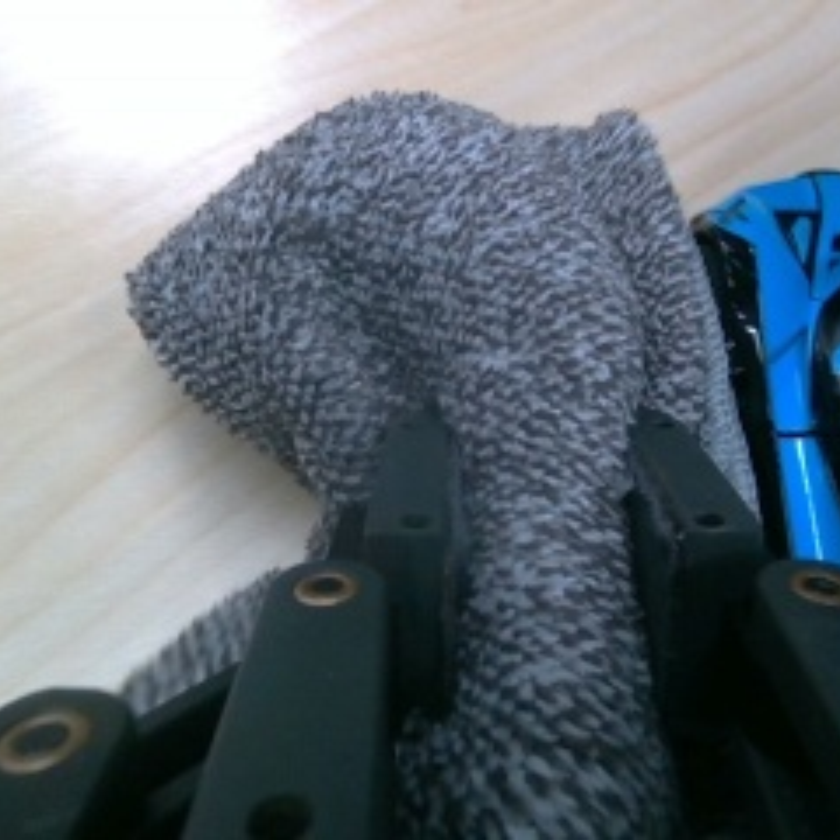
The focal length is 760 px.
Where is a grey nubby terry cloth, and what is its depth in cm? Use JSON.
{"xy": [439, 257], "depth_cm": 8.7}
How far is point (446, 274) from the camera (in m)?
0.086
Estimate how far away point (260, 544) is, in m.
0.122
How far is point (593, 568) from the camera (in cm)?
7.4
